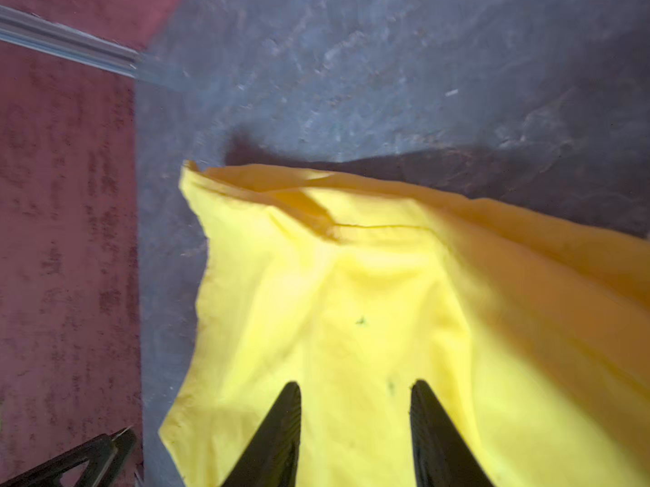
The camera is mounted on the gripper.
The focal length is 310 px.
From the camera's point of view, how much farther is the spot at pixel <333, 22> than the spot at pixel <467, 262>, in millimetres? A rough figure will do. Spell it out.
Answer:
seventy-eight millimetres
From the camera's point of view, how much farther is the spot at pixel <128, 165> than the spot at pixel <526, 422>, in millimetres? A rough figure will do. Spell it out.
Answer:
five hundred thirteen millimetres
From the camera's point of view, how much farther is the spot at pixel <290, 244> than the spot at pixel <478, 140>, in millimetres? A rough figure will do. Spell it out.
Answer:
sixty-eight millimetres
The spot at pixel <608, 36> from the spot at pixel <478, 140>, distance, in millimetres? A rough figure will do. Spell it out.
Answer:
fifty-five millimetres
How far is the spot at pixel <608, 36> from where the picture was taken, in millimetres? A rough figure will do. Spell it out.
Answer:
ninety-nine millimetres
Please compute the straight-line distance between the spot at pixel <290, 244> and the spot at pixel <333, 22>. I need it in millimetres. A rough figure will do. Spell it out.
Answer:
one hundred forty-three millimetres
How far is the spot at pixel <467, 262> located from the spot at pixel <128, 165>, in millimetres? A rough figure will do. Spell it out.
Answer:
six hundred seventy-eight millimetres
